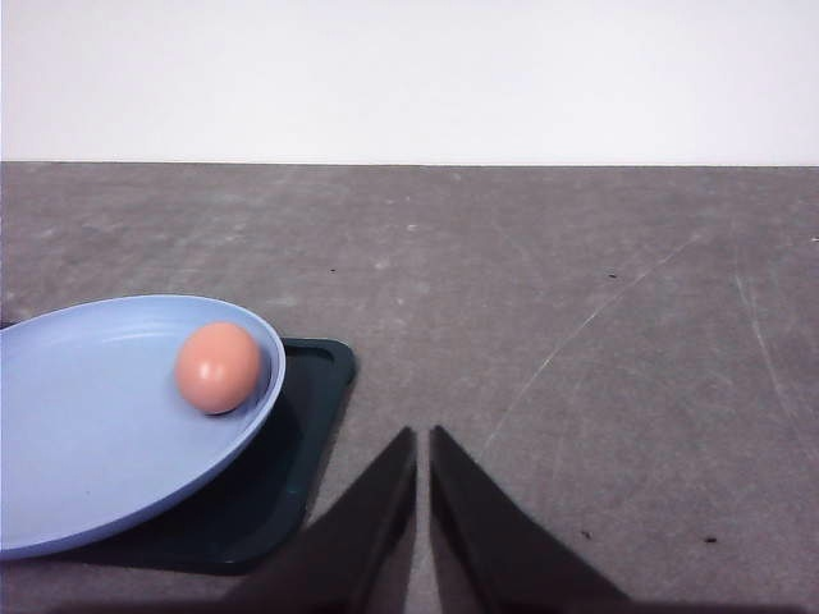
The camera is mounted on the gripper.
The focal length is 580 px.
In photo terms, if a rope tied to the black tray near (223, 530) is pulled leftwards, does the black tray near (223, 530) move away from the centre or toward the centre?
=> away from the centre
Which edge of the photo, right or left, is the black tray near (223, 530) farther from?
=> right
